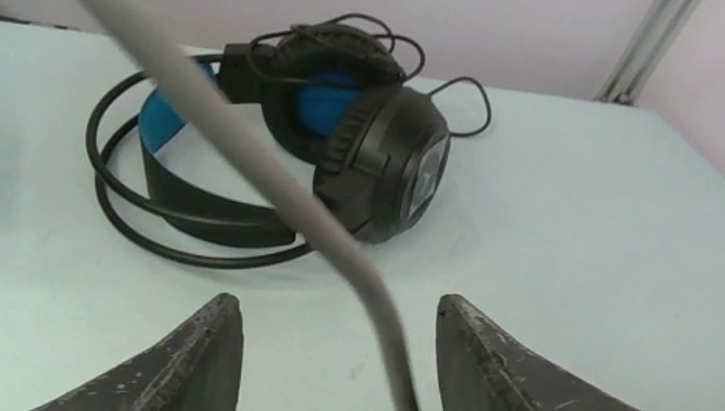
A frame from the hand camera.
Quick one: how much further out is pixel (666, 254) than pixel (55, 347) in cm?

24.6

Give me the direct distance from pixel (293, 67) to pixel (512, 295). Answer in cm.

21.2

Along the viewing direction, how far away is pixel (293, 67) in cm?

44.7

Depth of pixel (420, 249) from the viewer in cm?

46.4

Which is farther from the spot the photo was taken from, pixel (428, 347) or pixel (512, 295)?

pixel (512, 295)

Work out how far pixel (428, 347) is from pixel (666, 254). Answer in cm.

27.3

